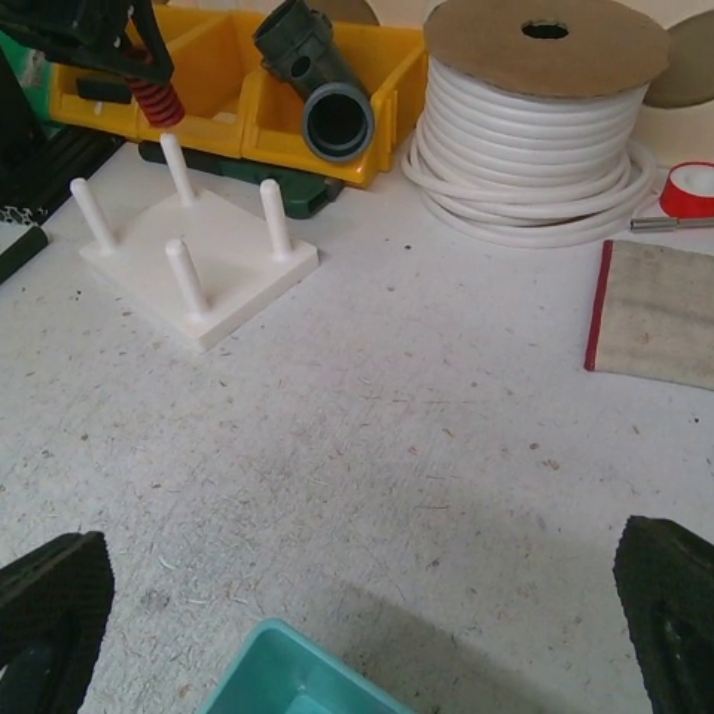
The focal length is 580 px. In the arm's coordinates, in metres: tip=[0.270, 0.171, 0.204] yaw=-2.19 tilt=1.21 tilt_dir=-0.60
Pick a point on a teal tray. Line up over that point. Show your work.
Teal tray: pixel (280, 676)
Where the gripper would land: below the picture
Gap right in the picture ~ -0.040 m
Gap up in the picture ~ 0.021 m
Picture right, in the arm's axes = (cos(yaw), sin(yaw)) = (cos(-2.19), sin(-2.19)) = (-0.580, -0.814)
Picture up, in the arm's axes = (-sin(yaw), cos(yaw)) = (0.814, -0.580)
Move = gap right * picture right + gap up * picture up = -0.040 * (-0.580, -0.814) + 0.021 * (0.814, -0.580) = (0.040, 0.020) m
New position = tip + move = (0.270, 0.171) + (0.040, 0.020) = (0.310, 0.191) m
Distance to move = sqrt(0.040**2 + 0.020**2) = 0.045 m
Lined up before the move (within 0.02 m)? 0.045 >= 0.02, so no
